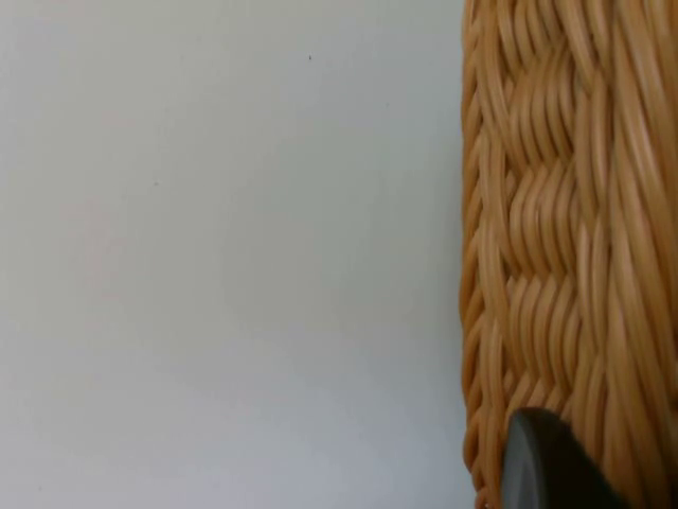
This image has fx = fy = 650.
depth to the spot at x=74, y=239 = 204 mm
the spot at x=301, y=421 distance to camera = 240 mm
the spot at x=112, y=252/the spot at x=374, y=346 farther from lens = The spot at x=374, y=346
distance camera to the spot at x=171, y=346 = 218 mm
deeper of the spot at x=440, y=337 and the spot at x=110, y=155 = The spot at x=440, y=337
